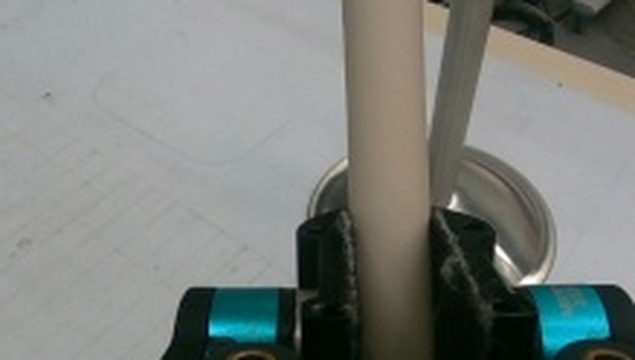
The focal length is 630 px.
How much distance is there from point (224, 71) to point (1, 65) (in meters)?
0.177

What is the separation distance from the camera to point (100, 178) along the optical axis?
16.17 inches

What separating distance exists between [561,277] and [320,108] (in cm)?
20.4

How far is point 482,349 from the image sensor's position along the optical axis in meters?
0.075

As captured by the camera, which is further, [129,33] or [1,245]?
[129,33]

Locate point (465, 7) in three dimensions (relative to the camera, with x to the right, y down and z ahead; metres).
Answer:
(0.062, -0.072, 0.272)

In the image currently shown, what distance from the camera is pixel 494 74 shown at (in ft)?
1.607

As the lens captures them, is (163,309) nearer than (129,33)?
Yes

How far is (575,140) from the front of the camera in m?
0.434

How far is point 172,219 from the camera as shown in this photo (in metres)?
0.385

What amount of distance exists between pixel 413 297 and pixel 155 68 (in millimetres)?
433

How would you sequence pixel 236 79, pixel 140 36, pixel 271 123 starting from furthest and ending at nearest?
pixel 140 36, pixel 236 79, pixel 271 123

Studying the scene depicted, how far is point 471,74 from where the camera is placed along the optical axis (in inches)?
11.61

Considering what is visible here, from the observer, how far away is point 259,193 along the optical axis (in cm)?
40.1

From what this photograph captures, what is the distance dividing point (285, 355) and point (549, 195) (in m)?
0.360

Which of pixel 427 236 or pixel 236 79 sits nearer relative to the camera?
pixel 427 236

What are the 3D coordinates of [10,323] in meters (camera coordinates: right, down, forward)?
(-0.164, 0.077, 0.332)

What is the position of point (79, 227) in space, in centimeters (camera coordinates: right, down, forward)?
(-14.3, 2.9, 38.1)

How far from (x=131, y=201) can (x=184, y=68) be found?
0.470 ft

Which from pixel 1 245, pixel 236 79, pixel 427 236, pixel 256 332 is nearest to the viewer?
pixel 256 332

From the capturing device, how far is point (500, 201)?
1.255 ft

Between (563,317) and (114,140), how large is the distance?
1.313 ft

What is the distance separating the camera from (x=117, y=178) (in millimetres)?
410
